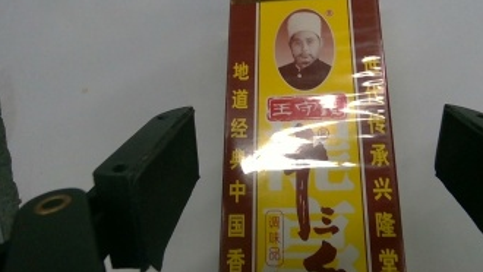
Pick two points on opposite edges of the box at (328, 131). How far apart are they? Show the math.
True size: about 5.8 cm
Endpoints: (226, 131), (391, 131)
Size in pixels = 391 - 226 = 165 px
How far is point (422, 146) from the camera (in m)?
0.128
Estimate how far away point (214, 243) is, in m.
0.127
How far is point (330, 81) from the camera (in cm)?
11.5
